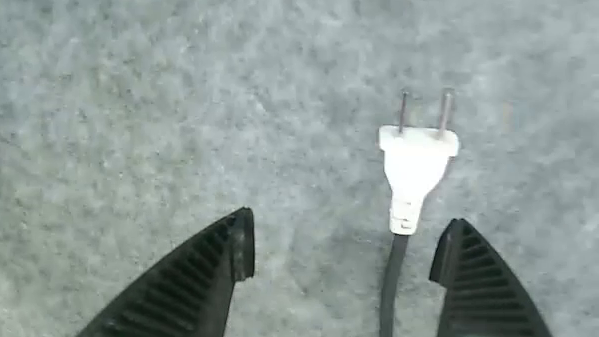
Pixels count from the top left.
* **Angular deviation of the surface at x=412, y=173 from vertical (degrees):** 86°
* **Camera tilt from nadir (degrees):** 31°
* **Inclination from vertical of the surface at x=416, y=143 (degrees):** 72°
